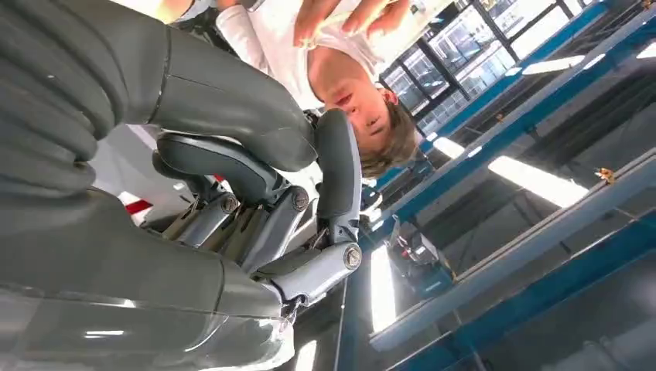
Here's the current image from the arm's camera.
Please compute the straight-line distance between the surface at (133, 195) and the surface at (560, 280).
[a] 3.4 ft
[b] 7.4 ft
[b]
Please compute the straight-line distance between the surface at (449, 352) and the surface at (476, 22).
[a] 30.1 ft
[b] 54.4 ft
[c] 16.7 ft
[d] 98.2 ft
[c]
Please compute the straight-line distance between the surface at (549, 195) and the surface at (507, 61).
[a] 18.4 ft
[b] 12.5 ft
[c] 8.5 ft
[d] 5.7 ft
[b]
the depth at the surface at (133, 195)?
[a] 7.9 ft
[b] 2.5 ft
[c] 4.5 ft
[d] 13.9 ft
[c]
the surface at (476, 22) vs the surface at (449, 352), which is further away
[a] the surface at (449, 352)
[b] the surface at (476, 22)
[b]
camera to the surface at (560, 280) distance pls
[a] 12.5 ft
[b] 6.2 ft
[b]
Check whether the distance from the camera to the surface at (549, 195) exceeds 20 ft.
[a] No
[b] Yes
[a]
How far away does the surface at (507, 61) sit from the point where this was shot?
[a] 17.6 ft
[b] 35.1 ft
[a]
